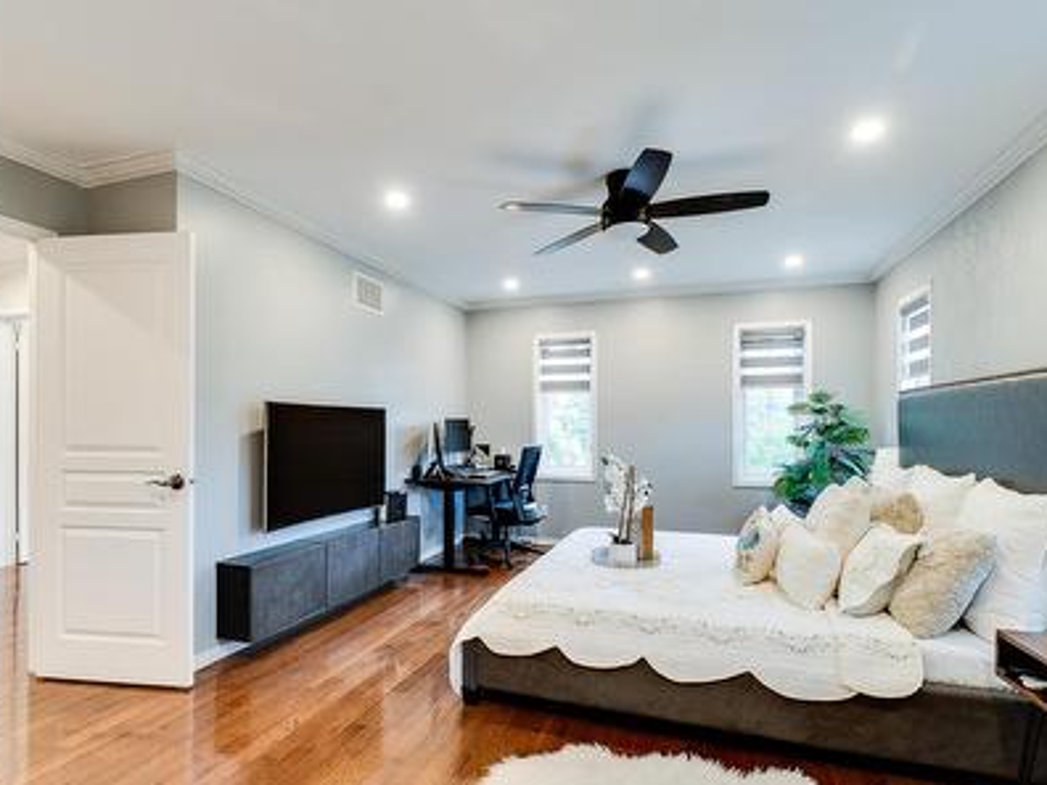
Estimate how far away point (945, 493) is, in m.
2.813
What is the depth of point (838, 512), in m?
2.822
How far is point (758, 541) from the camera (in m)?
2.973
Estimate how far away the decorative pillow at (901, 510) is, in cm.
288.9
